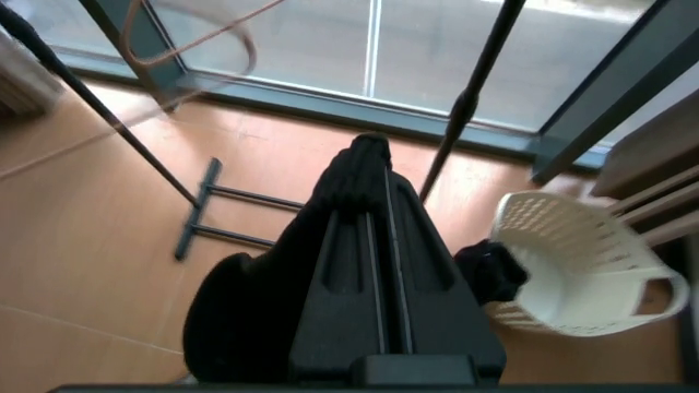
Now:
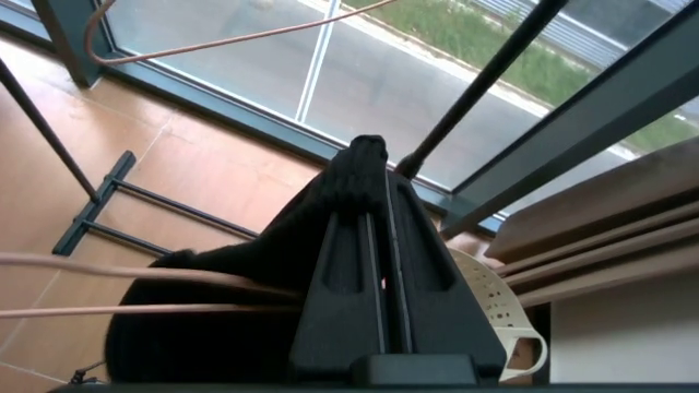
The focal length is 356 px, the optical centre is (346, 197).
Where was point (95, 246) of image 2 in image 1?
[205, 245]
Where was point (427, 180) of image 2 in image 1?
[509, 126]
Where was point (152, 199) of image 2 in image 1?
[241, 196]
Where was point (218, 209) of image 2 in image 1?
[300, 195]
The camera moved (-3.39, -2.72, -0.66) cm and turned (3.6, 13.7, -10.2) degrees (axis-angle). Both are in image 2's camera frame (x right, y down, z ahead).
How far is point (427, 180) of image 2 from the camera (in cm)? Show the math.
Same point in image 1: (509, 126)
Lens distortion: small
Without the rotation = (509, 126) rotated by (-3.6, -13.7, 10.2) degrees = (421, 174)
Shift in x = 421 - 427 = -6 px, too small to triangulate
Depth ~ 158.8 cm
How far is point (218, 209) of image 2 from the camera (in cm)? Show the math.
Same point in image 1: (300, 195)
Lens distortion: small
Without the rotation = (300, 195) rotated by (-3.6, -13.7, 10.2) degrees = (208, 201)
Shift in x = 208 - 218 = -10 px
Pixels from centre = 208 - 346 = -138 px
Depth = (focal length * move right - pixels from centre * move ahead) / shift = (356 * (-3.39) - (-138) * (-0.66)) / (-10) = (-1206.84 - 91.08) / (-10) = -1297.92 / (-10) = 129.8 cm
